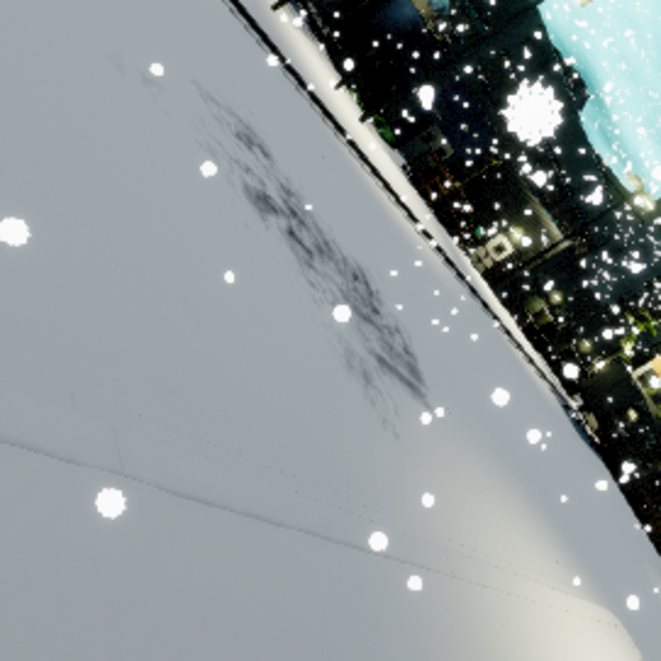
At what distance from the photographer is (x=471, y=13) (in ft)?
132

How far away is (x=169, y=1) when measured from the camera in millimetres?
13912

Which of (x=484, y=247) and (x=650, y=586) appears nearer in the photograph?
(x=650, y=586)

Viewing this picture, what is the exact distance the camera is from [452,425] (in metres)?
14.3

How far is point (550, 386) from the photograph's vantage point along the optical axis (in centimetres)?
4318

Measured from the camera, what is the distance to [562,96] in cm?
4342

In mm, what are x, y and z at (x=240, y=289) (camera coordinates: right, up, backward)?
(-897, 481, -8709)

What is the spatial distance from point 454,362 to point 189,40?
31.0 feet

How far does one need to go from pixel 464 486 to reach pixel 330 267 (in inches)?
164

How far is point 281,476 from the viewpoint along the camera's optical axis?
6747 mm

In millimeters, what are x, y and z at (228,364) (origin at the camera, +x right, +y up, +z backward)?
(-849, -276, -7302)

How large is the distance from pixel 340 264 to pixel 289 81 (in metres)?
9.44

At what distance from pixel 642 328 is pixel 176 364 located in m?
55.2

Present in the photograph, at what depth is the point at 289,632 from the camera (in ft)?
16.7

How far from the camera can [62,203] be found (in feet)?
20.9

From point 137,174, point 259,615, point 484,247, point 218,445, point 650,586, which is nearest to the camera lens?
point 259,615

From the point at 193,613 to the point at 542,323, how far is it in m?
42.6

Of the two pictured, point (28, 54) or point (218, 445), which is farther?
point (28, 54)

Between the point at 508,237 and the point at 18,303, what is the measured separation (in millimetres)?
40382

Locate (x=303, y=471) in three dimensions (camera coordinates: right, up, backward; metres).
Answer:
(-0.18, -1.26, -7.39)

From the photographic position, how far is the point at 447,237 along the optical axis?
36123mm

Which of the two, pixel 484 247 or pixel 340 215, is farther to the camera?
pixel 484 247

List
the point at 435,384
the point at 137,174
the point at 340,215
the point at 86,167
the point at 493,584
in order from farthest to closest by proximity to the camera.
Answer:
the point at 340,215 > the point at 435,384 > the point at 493,584 > the point at 137,174 > the point at 86,167
